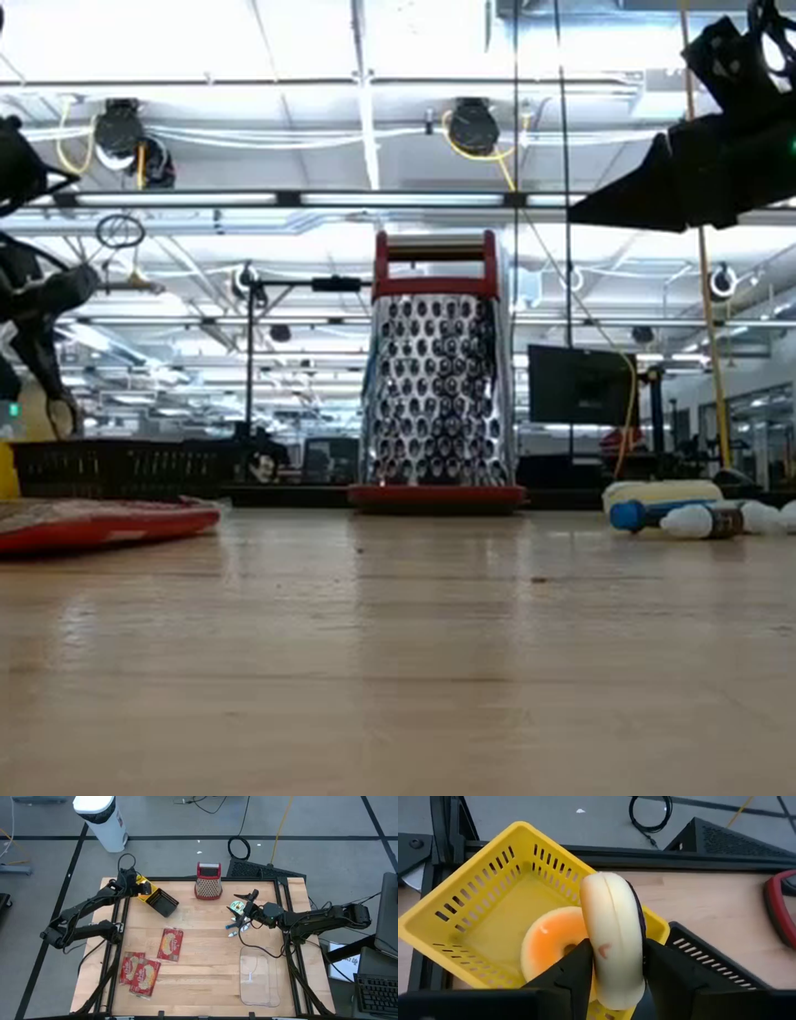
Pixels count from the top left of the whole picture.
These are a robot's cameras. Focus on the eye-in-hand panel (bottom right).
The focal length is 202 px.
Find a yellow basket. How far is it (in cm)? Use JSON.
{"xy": [472, 920], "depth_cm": 17.2}
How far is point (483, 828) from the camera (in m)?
1.129
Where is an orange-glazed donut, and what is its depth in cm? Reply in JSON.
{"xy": [550, 948], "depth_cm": 16.5}
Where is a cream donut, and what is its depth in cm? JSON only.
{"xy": [612, 942], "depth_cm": 9.1}
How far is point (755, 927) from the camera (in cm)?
27.5
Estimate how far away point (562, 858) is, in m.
0.167
